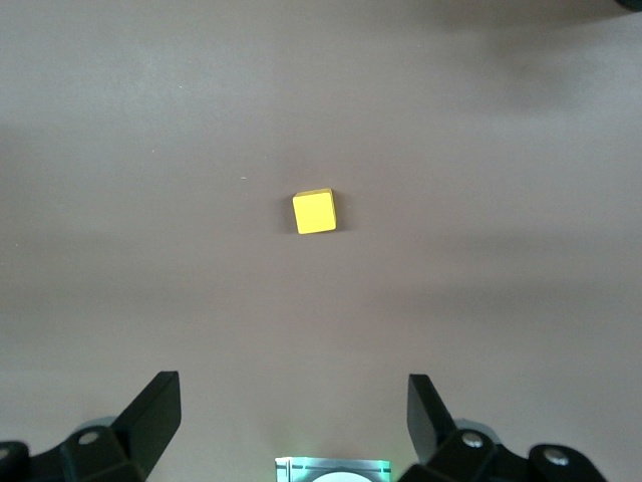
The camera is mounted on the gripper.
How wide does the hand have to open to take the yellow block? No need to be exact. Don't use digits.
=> Five centimetres
